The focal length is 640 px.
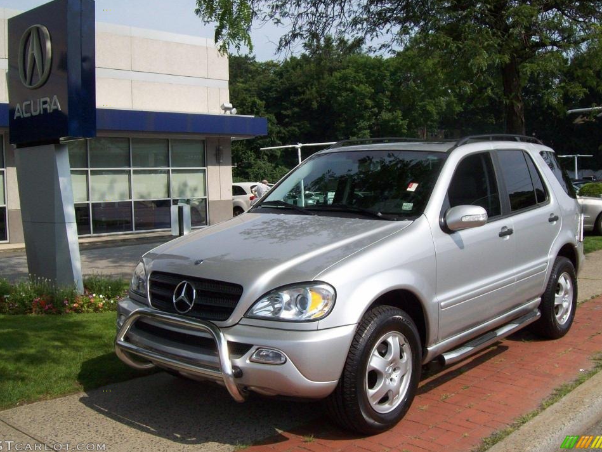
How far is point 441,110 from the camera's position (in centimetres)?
5764

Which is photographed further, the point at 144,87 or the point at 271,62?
the point at 271,62

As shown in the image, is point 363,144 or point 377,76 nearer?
point 363,144

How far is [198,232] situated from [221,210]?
1772 cm

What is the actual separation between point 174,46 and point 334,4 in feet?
31.2

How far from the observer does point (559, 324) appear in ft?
21.1

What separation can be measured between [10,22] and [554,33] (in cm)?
900

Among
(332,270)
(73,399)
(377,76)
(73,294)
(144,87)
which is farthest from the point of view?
(377,76)

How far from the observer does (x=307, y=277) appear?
151 inches

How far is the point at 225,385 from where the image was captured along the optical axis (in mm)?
3733

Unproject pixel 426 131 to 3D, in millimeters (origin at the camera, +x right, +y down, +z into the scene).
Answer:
(13017, -9831, 66489)

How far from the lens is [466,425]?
4306 millimetres

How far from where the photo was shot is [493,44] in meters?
10.4

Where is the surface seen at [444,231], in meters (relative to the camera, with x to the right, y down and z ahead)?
(1.06, 0.04, 4.75)

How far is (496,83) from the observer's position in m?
13.6

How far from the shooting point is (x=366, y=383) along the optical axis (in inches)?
156

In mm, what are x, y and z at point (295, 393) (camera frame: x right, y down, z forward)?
(-33, 972, 3743)

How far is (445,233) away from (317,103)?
6139cm

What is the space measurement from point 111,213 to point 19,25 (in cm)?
1169

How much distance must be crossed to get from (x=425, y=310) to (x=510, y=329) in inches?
55.1

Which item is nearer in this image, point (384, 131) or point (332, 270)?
point (332, 270)

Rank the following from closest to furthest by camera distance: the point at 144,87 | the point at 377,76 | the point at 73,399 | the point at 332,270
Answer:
the point at 332,270, the point at 73,399, the point at 144,87, the point at 377,76

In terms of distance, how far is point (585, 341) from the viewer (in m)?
6.43
